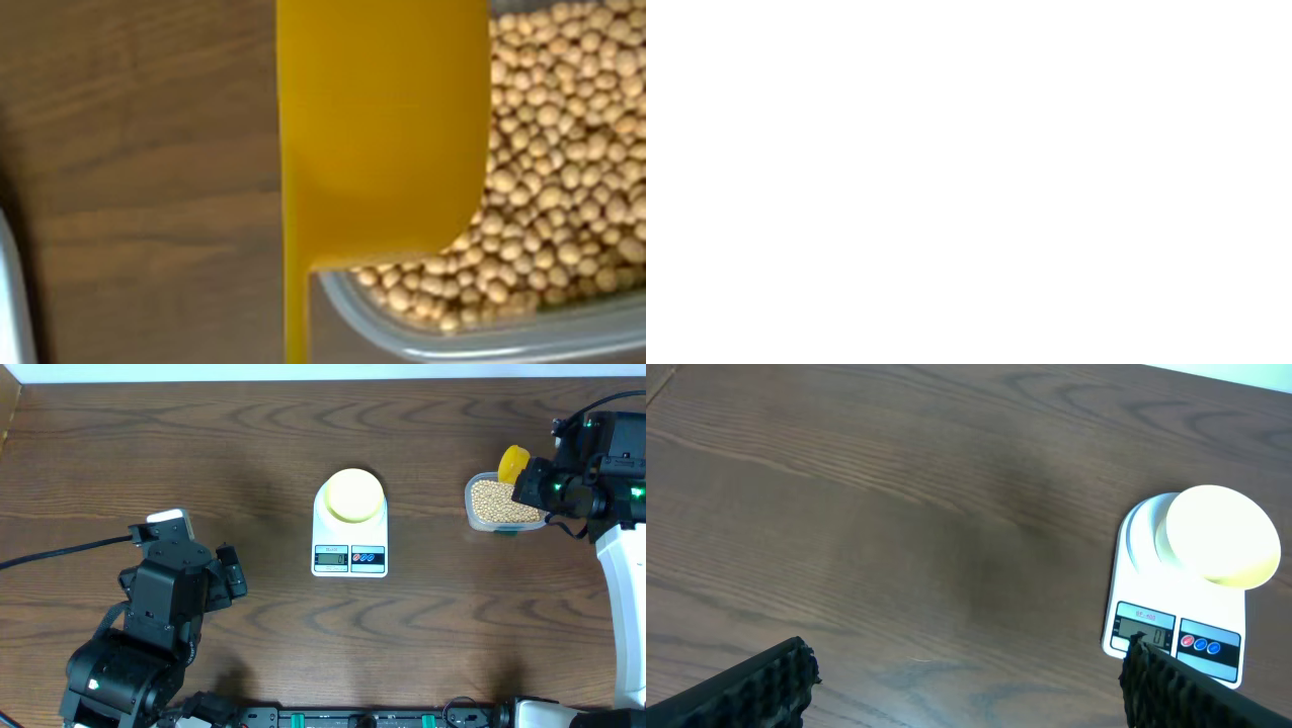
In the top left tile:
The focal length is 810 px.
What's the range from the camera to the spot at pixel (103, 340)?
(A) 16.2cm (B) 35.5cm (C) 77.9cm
(B) 35.5cm
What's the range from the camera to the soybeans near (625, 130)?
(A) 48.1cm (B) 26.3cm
(B) 26.3cm
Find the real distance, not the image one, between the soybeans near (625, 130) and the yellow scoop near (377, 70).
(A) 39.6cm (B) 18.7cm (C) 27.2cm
(B) 18.7cm
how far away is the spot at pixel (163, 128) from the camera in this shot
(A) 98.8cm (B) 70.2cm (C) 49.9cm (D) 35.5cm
(D) 35.5cm
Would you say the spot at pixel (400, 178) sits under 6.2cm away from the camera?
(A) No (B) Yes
(A) No
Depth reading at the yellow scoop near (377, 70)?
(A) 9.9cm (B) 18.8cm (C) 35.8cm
(A) 9.9cm
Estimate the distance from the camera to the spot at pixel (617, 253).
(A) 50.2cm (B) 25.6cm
(B) 25.6cm
